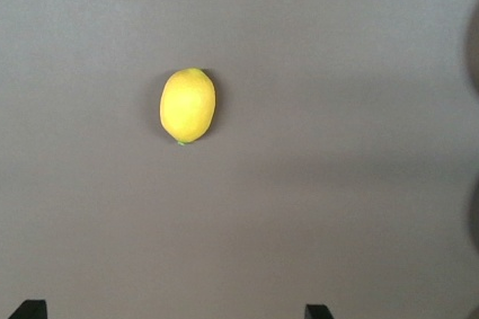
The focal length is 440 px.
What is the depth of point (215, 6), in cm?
51.2
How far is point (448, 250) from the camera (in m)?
0.577
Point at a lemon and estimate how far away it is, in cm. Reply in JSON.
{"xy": [189, 92], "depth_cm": 48.3}
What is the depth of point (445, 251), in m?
0.578
